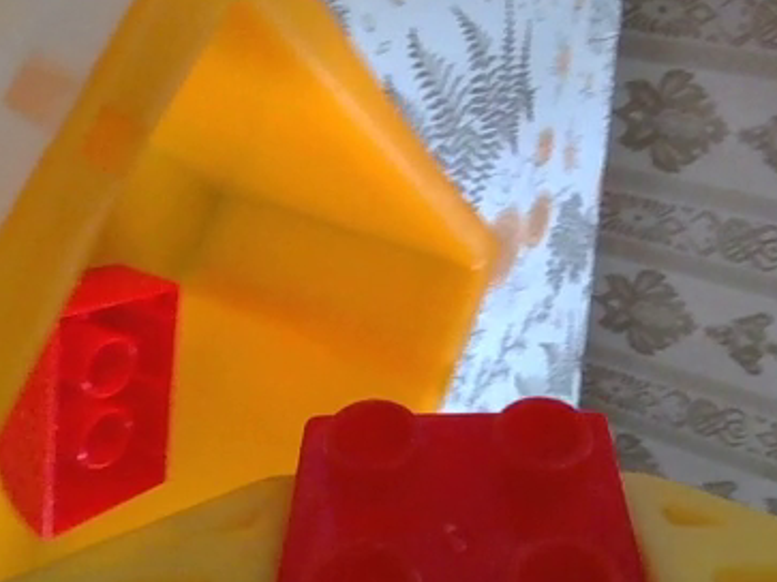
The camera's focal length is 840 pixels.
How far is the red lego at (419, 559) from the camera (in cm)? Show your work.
Real span ≈ 3.1 cm
Edge pixels: (283, 559), (638, 559)
Apparent span = 638 - 283 = 355 px
Distance = focal length · real span / apparent span = 840 · 3.1 / 355 = 7.3 cm
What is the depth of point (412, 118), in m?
0.299
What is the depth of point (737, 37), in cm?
49.4
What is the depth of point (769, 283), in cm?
53.0
